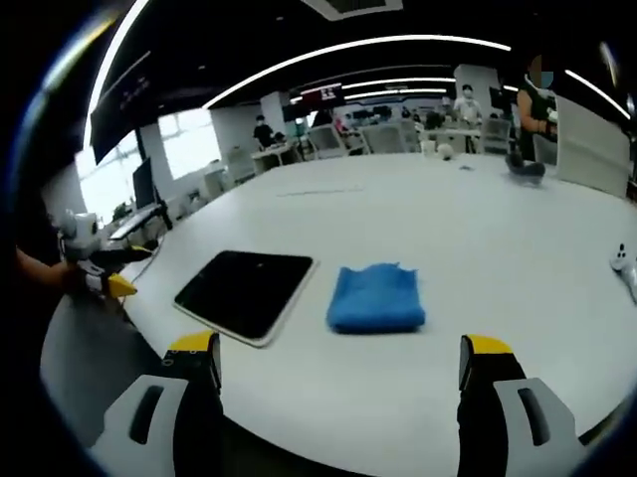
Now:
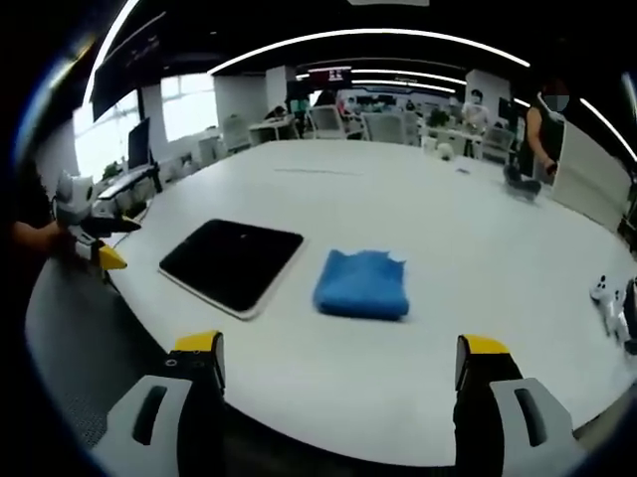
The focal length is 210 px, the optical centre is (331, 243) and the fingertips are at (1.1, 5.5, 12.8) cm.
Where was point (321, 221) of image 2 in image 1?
[330, 240]
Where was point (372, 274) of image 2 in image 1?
[384, 288]
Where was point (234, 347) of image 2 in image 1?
[250, 374]
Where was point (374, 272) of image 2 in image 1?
[385, 285]
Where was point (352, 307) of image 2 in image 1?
[366, 324]
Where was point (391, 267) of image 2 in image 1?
[403, 278]
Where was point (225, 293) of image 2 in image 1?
[240, 323]
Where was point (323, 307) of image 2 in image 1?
[338, 327]
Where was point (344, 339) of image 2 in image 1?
[360, 357]
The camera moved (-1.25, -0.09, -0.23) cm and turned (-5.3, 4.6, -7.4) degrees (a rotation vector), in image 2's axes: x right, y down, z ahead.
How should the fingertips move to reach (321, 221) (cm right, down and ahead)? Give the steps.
Same point in image 1: (330, 240)
Lens distortion: small
With the camera's turn undone = (330, 240) rotated by (5.3, -4.6, 7.4) degrees = (315, 219)
Shift in x = 315 − 321 = -6 px, too small to triangulate
Depth by eye ≈ 36.6 cm
Right of the camera ≈ -1.6 cm
Down from the camera ≈ -3.9 cm
Offset = (right, down, depth) − fingertips = (-1.6, -3.9, 36.6) − (1.1, 5.5, 12.8) = (-2.7, -9.4, 23.8) cm
If I closed now, would that point be between the fingertips? no
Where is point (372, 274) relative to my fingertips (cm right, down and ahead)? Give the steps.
Same point in image 1: (384, 288)
Lens distortion: small
With the camera's turn undone = (384, 288) rotated by (5.3, -4.6, 7.4) degrees = (361, 273)
Shift in x = 361 − 372 = -11 px
Pixels from centre = 361 − 331 = 30 px
Depth = (focal length × move right − pixels from centre × move ahead) ÷ shift = (210 × (-1.25) − 30 × (-0.23)) ÷ (-11) = (-262.5 − (-6.9)) ÷ (-11) = -255.6 ÷ (-11) = 23.2 cm
Right of the camera ≈ 4.7 cm
Down from the camera ≈ 3.6 cm
Offset = (right, down, depth) − fingertips = (4.7, 3.6, 23.2) − (1.1, 5.5, 12.8) = (3.6, -1.9, 10.4) cm
If I closed now, would that point be between the fingertips? no
